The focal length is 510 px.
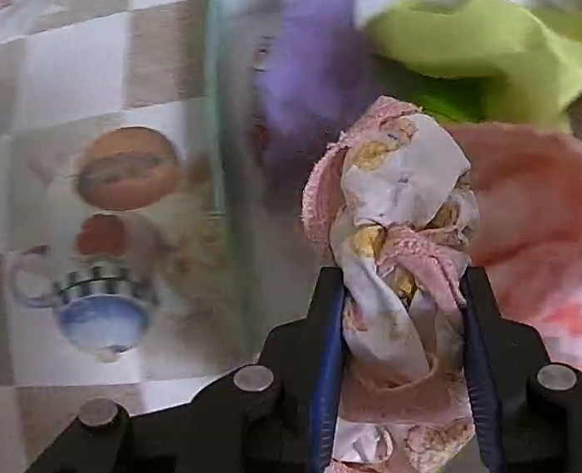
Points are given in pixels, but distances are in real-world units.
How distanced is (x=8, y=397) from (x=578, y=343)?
24.5 cm

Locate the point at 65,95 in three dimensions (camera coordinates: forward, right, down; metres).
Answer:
(0.236, -0.118, -0.066)

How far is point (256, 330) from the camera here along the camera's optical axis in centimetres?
19.9

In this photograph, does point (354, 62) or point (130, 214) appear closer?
point (354, 62)

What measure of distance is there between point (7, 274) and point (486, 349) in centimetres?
21.4

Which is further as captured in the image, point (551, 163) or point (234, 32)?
point (234, 32)

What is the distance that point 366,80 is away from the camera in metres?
0.187

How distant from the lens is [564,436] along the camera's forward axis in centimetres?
6.5

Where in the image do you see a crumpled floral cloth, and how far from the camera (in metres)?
[390, 238], 0.108 metres

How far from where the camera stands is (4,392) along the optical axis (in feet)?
0.666

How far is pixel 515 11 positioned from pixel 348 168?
13.8 cm

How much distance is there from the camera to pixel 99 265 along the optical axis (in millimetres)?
213

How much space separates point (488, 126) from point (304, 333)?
3.78 inches

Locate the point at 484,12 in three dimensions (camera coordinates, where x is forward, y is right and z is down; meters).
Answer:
(0.187, 0.079, -0.093)

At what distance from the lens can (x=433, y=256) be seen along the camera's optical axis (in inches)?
4.11

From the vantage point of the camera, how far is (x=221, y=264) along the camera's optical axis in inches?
8.25

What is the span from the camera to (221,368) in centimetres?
19.9

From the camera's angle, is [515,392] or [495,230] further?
[495,230]
